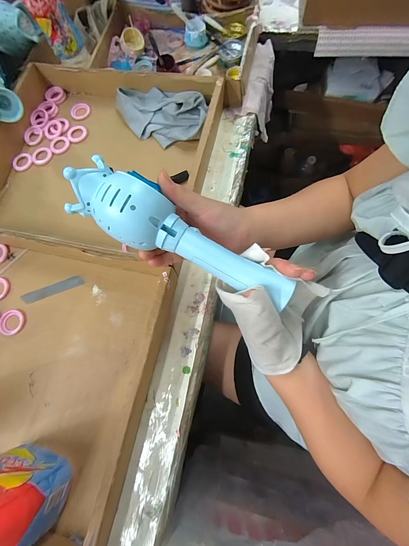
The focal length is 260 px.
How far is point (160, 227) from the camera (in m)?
0.22
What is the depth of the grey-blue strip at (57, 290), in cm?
40.0
